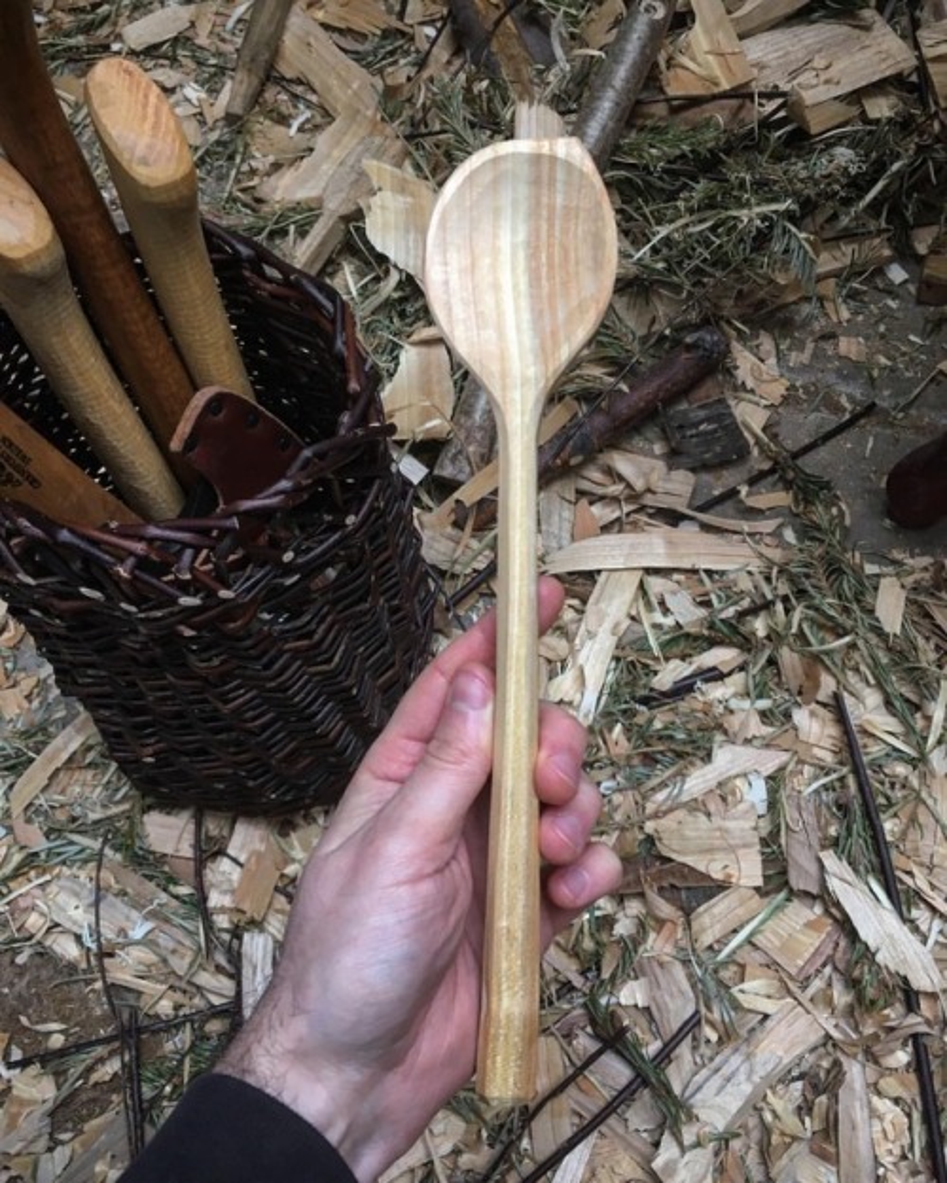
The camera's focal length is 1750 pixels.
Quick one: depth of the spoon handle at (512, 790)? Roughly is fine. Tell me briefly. I'd estimate 524 mm.
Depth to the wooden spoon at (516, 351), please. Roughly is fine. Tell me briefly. That's 582 mm.
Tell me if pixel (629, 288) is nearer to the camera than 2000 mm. Yes
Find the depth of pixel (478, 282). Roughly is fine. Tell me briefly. Approximately 582 mm.
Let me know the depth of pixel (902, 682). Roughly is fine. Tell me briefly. It's about 762 mm away.
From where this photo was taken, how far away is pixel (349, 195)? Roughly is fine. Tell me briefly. It's roughly 872 mm from the lens.
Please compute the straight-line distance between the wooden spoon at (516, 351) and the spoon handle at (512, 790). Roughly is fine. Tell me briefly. Just about 151 mm.
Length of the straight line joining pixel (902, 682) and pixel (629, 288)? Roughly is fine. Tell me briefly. ~236 mm
